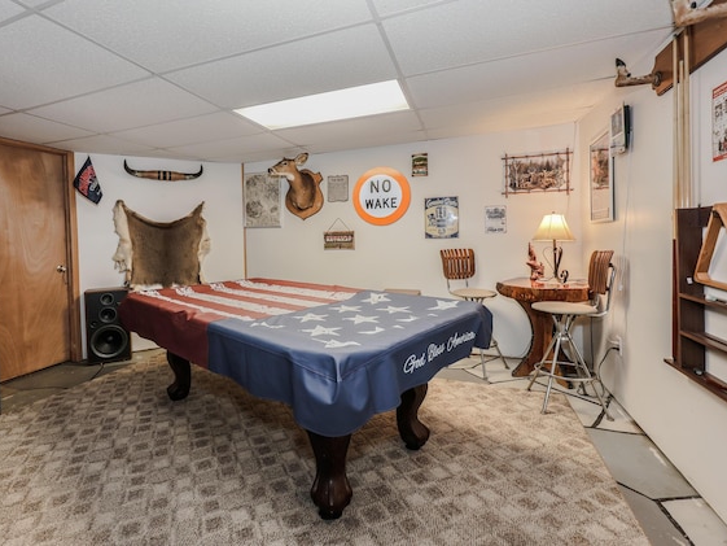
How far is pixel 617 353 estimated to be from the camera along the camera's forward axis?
2.96 metres

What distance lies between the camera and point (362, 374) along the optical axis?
4.54ft

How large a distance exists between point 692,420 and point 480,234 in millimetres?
2450

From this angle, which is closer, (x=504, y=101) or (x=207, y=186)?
(x=504, y=101)

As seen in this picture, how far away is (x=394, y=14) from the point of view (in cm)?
182

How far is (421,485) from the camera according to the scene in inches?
77.6

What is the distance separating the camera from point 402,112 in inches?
129

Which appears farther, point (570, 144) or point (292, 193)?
point (292, 193)

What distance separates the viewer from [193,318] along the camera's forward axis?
80.3 inches

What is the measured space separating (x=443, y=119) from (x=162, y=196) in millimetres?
3403

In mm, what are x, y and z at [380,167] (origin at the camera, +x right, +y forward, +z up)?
(187, 4448, 1210)

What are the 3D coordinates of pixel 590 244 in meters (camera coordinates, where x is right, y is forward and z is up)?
(2.04, 3.59, 0.26)

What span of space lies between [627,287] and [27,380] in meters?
5.19

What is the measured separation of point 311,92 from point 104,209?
3039mm

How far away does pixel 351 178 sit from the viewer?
4580mm

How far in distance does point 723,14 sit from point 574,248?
2.52 metres

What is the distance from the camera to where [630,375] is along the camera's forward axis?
2.74 metres

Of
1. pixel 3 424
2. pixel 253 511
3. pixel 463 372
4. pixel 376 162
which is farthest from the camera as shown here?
pixel 376 162

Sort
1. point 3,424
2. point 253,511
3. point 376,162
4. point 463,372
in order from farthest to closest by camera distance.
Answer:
1. point 376,162
2. point 463,372
3. point 3,424
4. point 253,511

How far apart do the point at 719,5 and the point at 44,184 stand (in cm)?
525

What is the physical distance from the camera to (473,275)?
164 inches

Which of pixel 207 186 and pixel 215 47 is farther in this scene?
pixel 207 186

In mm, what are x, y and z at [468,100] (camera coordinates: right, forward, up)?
(811, 3040, 1342)
